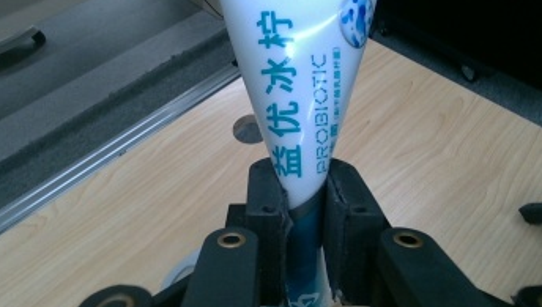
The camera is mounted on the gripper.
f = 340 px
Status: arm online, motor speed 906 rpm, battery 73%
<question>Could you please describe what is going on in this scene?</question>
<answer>A black gripper is holding a white tube with teal lettering, pinched between its two jaws. Below it is a light wood-patterned surface, with a dark grey floor visible beyond the edge.</answer>
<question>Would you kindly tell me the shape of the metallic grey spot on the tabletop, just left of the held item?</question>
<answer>It looks round, like a disc.</answer>
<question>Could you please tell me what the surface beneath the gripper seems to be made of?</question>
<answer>It seems to be made of wood or a wood-effect laminate.</answer>
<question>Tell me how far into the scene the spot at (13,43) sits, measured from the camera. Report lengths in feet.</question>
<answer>4.8 feet</answer>
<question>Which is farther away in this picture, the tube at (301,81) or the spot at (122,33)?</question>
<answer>the spot at (122,33)</answer>
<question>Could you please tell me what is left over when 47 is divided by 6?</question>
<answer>A remainder of 5</answer>
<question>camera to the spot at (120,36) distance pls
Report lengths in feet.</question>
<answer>5.2 feet</answer>
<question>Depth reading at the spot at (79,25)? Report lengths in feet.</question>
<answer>5.4 feet</answer>
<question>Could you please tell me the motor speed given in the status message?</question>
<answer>The motor speed is 906 rpm.</answer>
